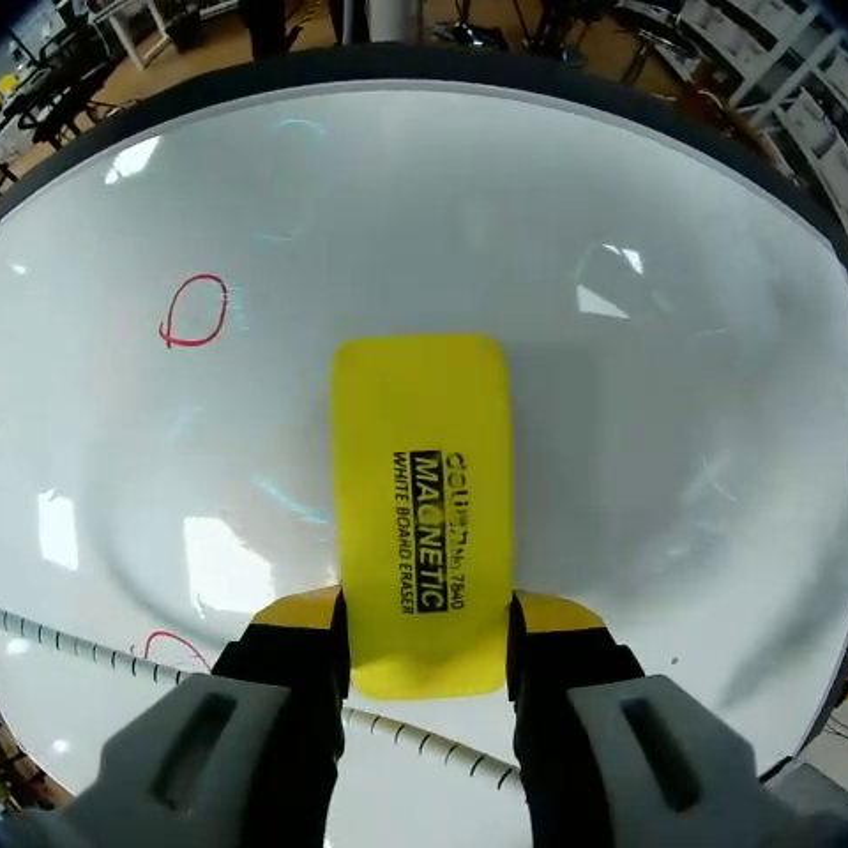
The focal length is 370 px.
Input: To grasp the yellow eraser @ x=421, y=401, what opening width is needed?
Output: 4.4 centimetres
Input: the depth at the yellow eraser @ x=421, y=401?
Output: 9.4 centimetres
